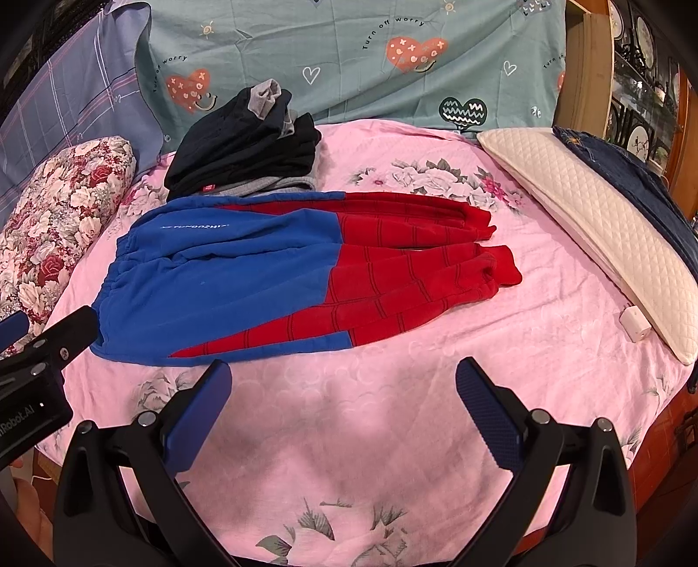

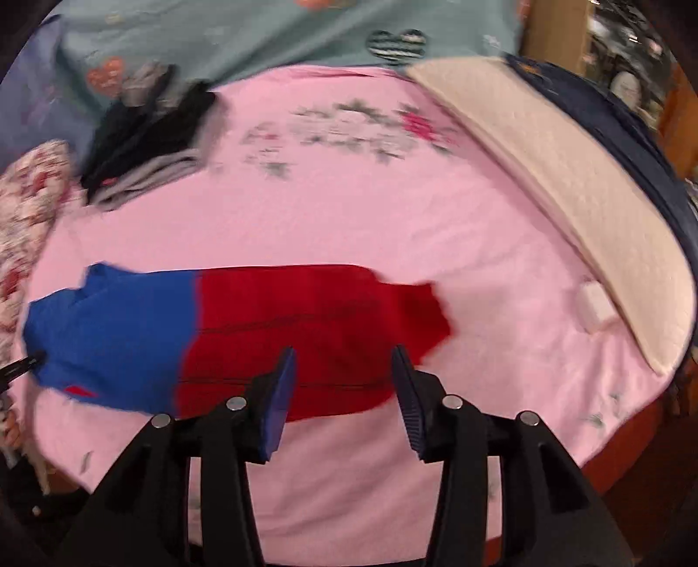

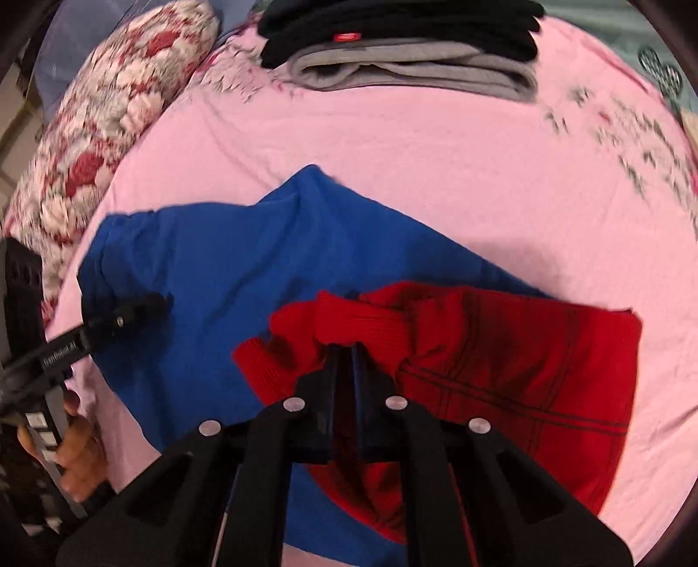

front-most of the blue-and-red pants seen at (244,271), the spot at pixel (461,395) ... spot at pixel (461,395)
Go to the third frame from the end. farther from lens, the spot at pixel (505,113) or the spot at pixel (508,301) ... spot at pixel (505,113)
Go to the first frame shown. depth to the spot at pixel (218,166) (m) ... 0.362
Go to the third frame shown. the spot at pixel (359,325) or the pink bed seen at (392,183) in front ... spot at pixel (359,325)
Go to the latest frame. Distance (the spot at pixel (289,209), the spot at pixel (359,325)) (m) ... 0.088
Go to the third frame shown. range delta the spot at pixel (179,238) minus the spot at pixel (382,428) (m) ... 0.094
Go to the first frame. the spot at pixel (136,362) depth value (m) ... 0.238
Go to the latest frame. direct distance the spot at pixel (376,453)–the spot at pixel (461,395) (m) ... 0.062
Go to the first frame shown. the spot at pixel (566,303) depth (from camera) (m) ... 0.280
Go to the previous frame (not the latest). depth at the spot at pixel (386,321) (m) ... 0.206
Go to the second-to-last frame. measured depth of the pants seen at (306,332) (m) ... 0.210
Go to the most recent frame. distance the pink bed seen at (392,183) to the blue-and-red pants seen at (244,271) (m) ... 0.115
